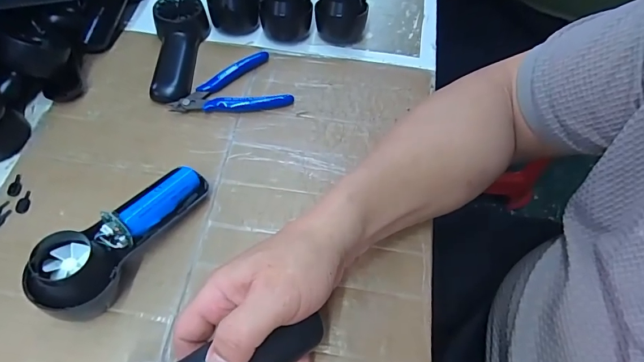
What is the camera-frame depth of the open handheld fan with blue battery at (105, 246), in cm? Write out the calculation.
Edges: (22, 290), (207, 192)
True size parallel to the image plane ≈ 16.6 cm
Size in pixels = √((207 − 22)² + (290 − 192)²) = 209 px
Focal length ≈ 400 px
Distance = focal length × true size / size in pixels = 400 × 16.6 / 209 = 31.8 cm
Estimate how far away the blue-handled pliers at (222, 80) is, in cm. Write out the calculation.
Edges: (172, 109), (294, 100)
True size parallel to the image plane ≈ 12.9 cm
Size in pixels = √((294 − 172)² + (109 − 100)²) = 122 px
Distance = focal length × true size / size in pixels = 400 × 12.9 / 122 = 42.3 cm
